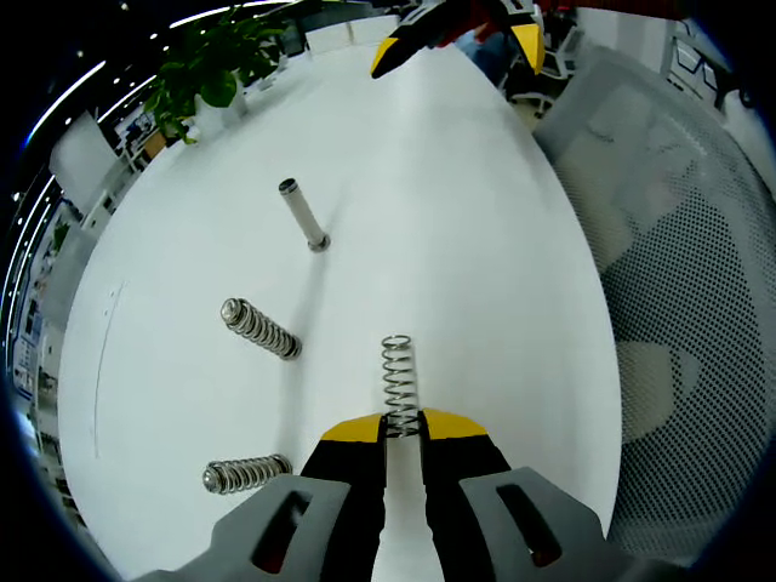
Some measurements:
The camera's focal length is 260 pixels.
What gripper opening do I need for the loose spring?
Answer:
Approximately 0.019 m.
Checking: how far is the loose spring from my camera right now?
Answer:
Approximately 0.134 m.
